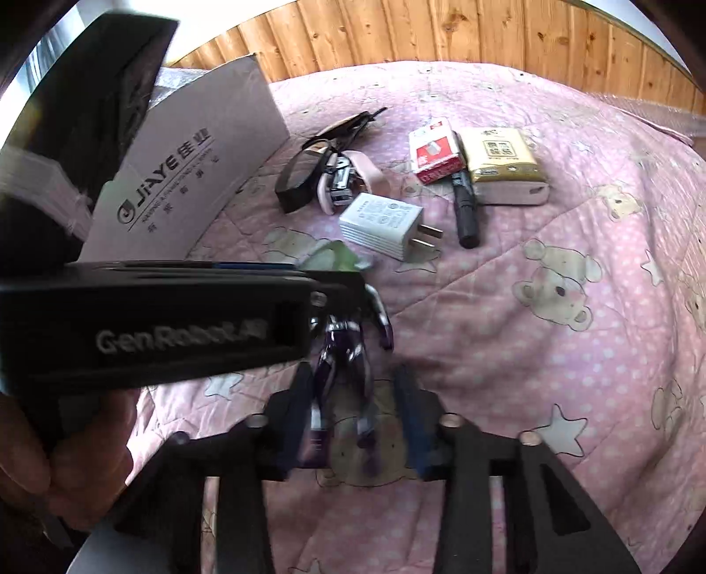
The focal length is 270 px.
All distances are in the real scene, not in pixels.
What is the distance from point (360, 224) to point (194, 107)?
177 millimetres

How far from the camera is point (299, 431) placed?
80 millimetres

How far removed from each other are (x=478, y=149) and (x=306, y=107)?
0.299 metres

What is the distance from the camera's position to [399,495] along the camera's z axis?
3.71 inches

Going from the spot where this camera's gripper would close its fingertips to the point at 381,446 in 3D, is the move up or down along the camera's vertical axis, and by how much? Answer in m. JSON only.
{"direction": "down", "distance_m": 0.028}

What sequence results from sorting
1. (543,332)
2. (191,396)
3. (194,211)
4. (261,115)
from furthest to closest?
(261,115)
(194,211)
(191,396)
(543,332)

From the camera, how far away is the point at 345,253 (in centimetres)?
14.0

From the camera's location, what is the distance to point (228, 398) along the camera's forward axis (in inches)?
5.22

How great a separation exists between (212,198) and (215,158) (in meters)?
0.038

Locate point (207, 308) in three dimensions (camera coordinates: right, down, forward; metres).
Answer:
(-0.028, 0.002, 0.046)

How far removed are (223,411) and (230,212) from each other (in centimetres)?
17.5

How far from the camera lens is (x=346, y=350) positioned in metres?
0.121

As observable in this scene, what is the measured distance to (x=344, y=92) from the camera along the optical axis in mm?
337

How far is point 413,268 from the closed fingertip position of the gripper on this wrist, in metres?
0.067

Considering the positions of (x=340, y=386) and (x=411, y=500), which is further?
(x=340, y=386)

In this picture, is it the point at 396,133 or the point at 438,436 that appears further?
the point at 396,133

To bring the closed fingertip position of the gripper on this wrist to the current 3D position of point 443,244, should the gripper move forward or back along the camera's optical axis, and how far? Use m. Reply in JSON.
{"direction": "forward", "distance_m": 0.024}

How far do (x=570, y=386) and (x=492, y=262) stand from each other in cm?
8.1

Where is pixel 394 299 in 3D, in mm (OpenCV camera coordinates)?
(22, 0, 143)

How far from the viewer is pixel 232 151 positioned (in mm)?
211

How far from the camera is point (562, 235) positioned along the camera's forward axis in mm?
136

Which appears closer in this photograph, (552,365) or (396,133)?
(552,365)

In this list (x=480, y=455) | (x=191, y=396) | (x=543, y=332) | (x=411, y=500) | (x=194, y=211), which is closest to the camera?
(x=480, y=455)

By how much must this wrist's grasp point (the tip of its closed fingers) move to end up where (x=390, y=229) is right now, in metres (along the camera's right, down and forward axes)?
(0.019, -0.075, 0.014)

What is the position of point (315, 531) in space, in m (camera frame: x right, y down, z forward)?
(-0.017, 0.107, 0.090)

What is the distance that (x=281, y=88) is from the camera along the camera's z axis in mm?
442

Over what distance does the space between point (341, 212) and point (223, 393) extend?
0.141 m
